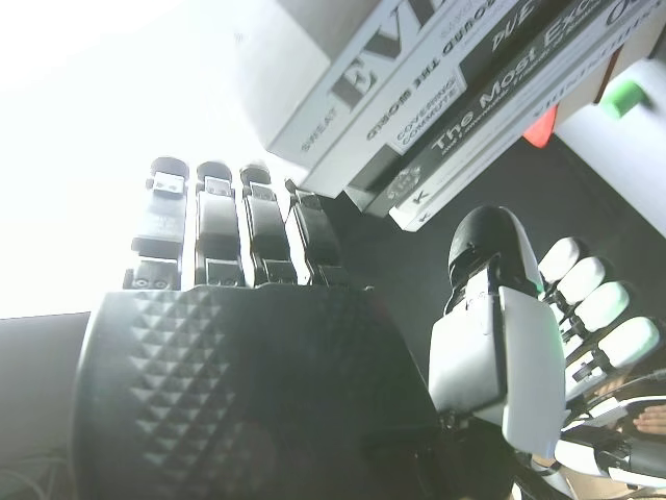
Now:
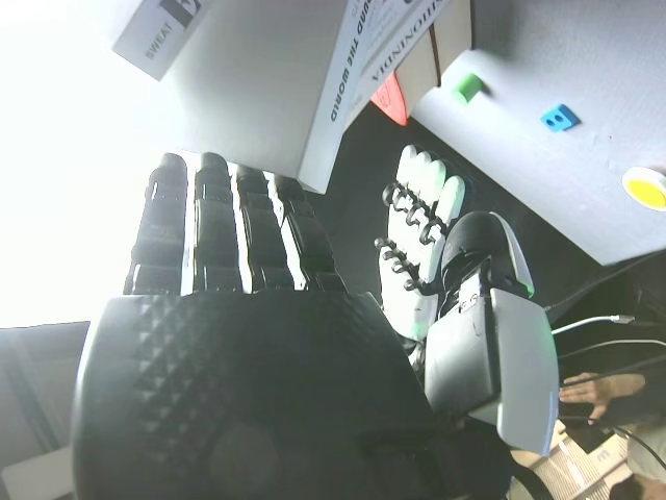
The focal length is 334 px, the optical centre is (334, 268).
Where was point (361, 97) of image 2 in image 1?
[512, 136]
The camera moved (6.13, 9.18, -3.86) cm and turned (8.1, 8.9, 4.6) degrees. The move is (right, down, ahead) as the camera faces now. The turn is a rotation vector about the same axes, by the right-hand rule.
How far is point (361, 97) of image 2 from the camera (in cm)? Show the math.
Same point in image 1: (512, 136)
Lens distortion: small
Without the rotation = (512, 136) rotated by (-8.1, -8.9, -4.6) degrees = (436, 184)
Parallax in y = 184 - 97 = 87 px
Pixels from centre = 184 - 268 = -84 px
Depth = (focal length × move down - pixels from centre × move ahead) / parallax = (334 × 9.18 - (-84) × (-3.86)) / 87 = (3066.12 - 324.24) / 87 = 2741.88 / 87 = 31.5 cm
